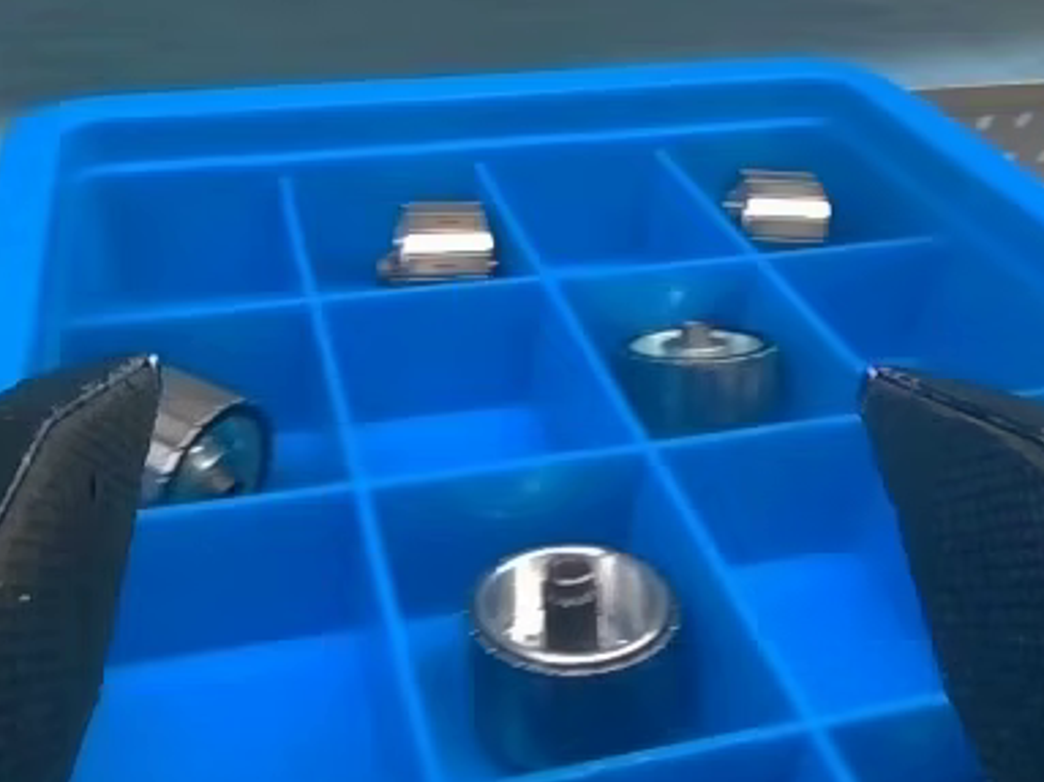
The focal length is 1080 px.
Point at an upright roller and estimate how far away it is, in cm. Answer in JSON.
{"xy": [576, 622], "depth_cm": 16.5}
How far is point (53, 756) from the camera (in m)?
0.074
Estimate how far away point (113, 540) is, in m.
0.088
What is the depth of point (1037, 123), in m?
0.347
